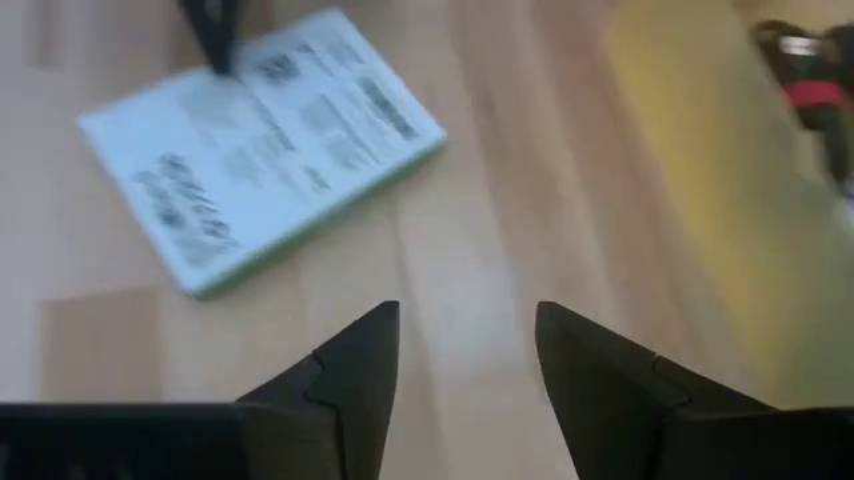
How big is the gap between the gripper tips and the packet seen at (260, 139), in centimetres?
12.4 cm

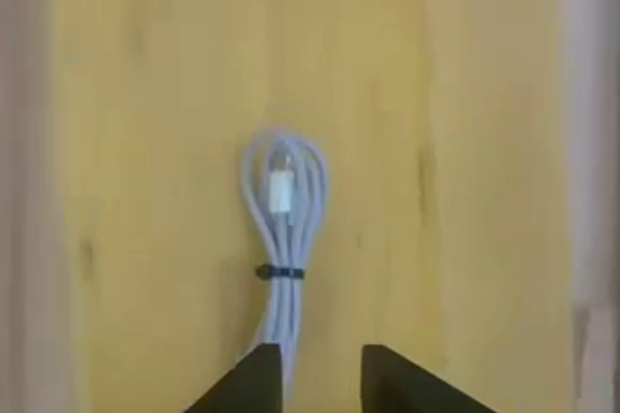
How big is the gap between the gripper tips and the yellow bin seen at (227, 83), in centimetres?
16.5 cm

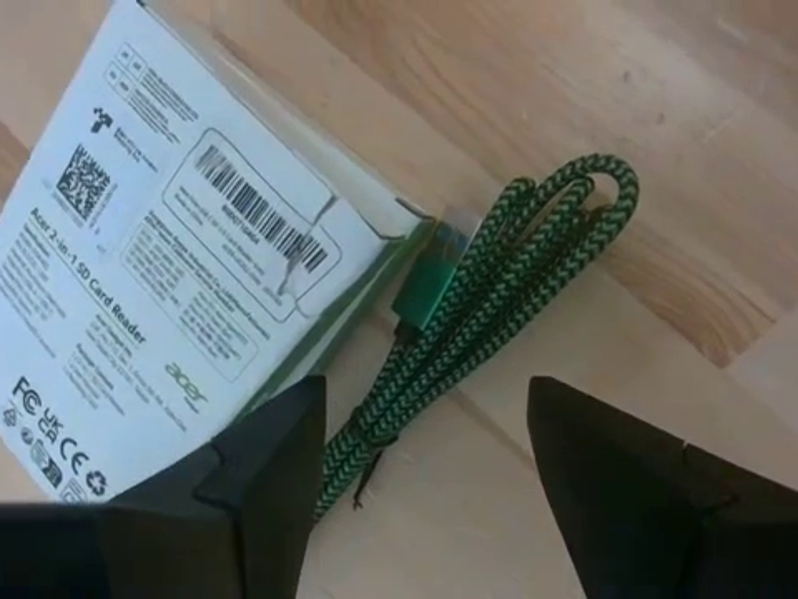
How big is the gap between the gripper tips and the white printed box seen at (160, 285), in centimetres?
6.5 cm

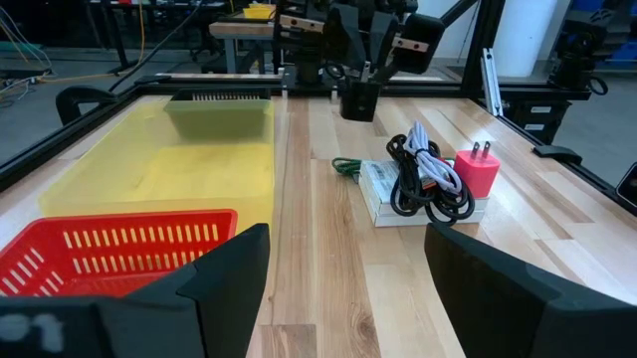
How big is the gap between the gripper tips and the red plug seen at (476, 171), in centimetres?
24.4 cm

